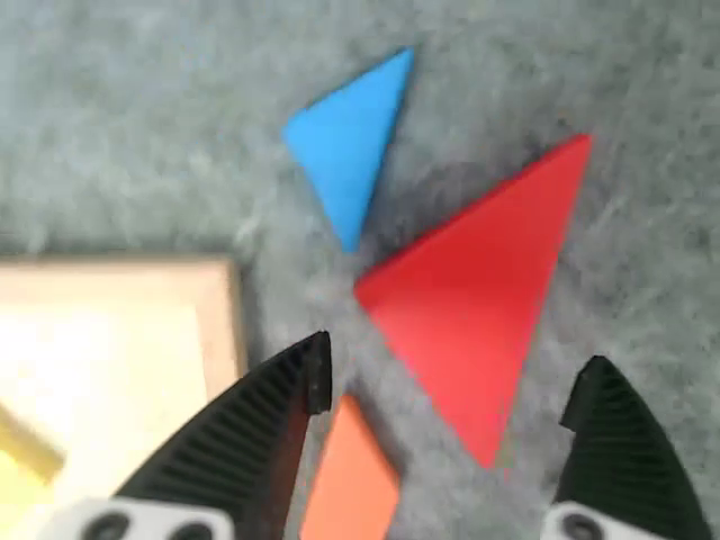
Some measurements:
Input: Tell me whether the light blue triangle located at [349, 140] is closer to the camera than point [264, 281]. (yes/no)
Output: Yes
